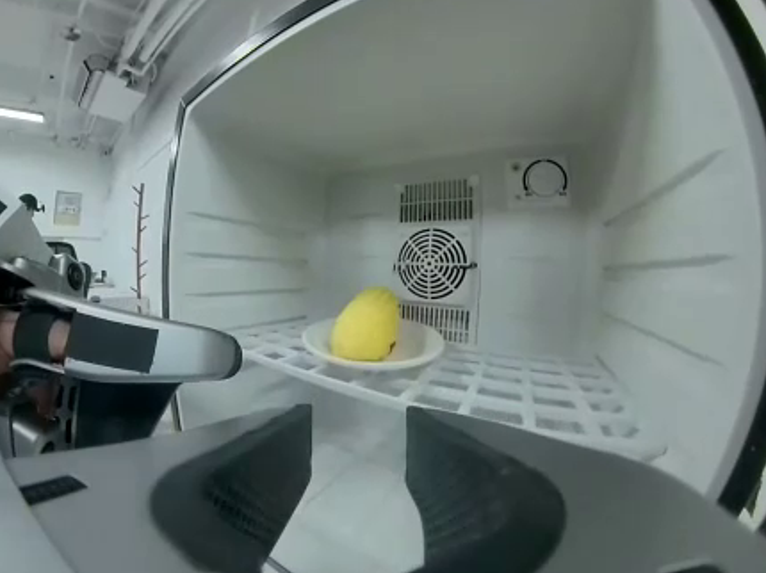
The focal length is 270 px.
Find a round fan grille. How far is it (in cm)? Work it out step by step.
Location: (431, 264)
Edges: (401, 279), (464, 247)
Apparent size = sqrt((464 - 401)^2 + (279 - 247)^2) = 71 px
Physical size ≈ 8.4 cm
Distance = focal length * physical size / apparent size = 270 * 8.4 / 71 = 31.9 cm
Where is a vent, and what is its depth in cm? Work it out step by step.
Location: (437, 201)
Edges: (400, 202), (473, 198)
Apparent size = sqrt((473 - 400)^2 + (202 - 198)^2) = 73 px
Physical size ≈ 8.8 cm
Distance = focal length * physical size / apparent size = 270 * 8.8 / 73 = 32.5 cm
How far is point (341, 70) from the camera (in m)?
0.178
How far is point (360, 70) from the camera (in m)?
0.177
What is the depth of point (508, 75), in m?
0.158
